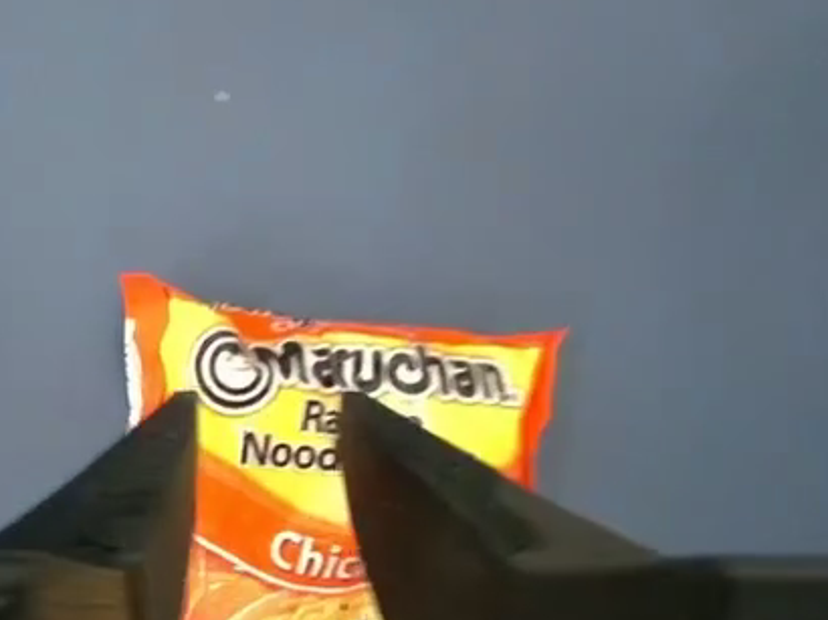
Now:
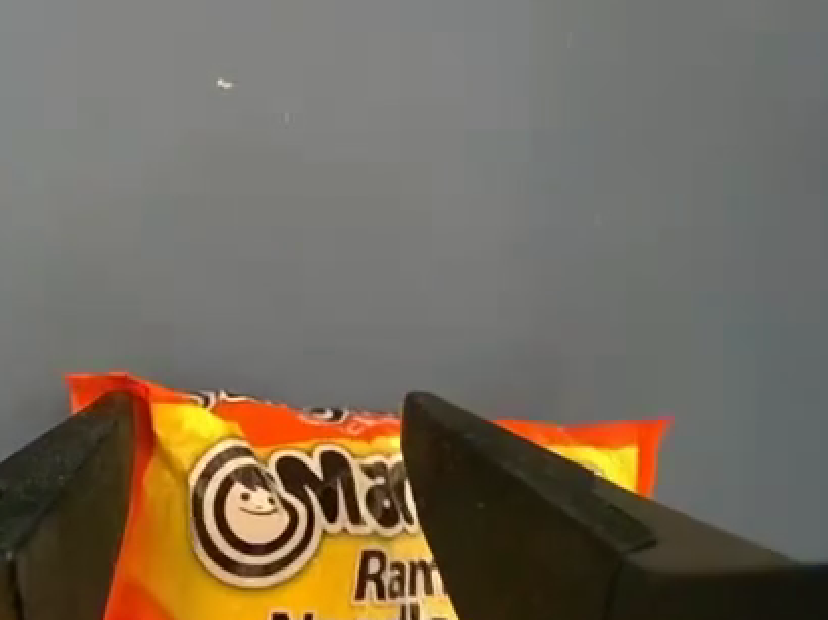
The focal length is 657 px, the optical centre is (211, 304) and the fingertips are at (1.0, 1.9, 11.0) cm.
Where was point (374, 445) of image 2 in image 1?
[324, 338]
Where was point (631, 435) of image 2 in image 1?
[537, 340]
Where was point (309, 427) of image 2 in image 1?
[279, 329]
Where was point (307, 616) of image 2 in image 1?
[267, 436]
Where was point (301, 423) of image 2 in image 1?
[274, 327]
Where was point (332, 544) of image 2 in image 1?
[285, 393]
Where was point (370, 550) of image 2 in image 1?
[313, 400]
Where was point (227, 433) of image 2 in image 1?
[221, 322]
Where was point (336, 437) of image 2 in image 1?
[297, 333]
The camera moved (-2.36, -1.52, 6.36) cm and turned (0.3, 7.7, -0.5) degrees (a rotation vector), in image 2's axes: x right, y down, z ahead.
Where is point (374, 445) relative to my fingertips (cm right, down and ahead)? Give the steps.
Match in image 1: (324, 338)
Lens distortion: small
With the camera's turn undone = (324, 338) rotated by (-0.3, -7.7, 0.5) degrees = (234, 342)
Disparity in x = 234 - 374 = -140 px
Pixels from centre = 234 - 211 = 23 px
Depth = (focal length · move right - pixels from centre · move ahead) / disparity = (657 · (-2.36) - 23 · 6.36) / (-140) = (-1550.52 - 146.28) / (-140) = -1696.8 / (-140) = 12.1 cm
Right of the camera = (x - centre x) · depth / focal length = (374 - 211) · 12.1 / 657 = 3.0 cm
Down from the camera = (y - centre y) · depth / focal length = (445 - 304) · 12.1 / 657 = 2.6 cm
From the fingertips = (right, down, depth) - fingertips = (3.0, 2.6, 12.1) - (1.0, 1.9, 11.0) = (2.0, 0.7, 1.1) cm
Is that point where the fingertips would close? maybe
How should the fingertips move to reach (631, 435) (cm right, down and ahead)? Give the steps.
Match in image 1: (537, 340)
Lens distortion: small
With the camera's turn undone = (537, 340) rotated by (-0.3, -7.7, 0.5) degrees = (433, 344)
Disparity in x = 433 - 631 = -198 px
Pixels from centre = 433 - 211 = 222 px
Depth = (focal length · move right - pixels from centre · move ahead) / disparity = (657 · (-2.36) - 222 · 6.36) / (-198) = (-1550.52 - 1411.92) / (-198) = -2962.44 / (-198) = 15.0 cm
Right of the camera = (x - centre x) · depth / focal length = (631 - 211) · 15.0 / 657 = 9.6 cm
Down from the camera = (y - centre y) · depth / focal length = (435 - 304) · 15.0 / 657 = 3.0 cm
From the fingertips = (right, down, depth) - fingertips = (9.6, 3.0, 15.0) - (1.0, 1.9, 11.0) = (8.6, 1.1, 4.0) cm
Is that point where the fingertips would close? no
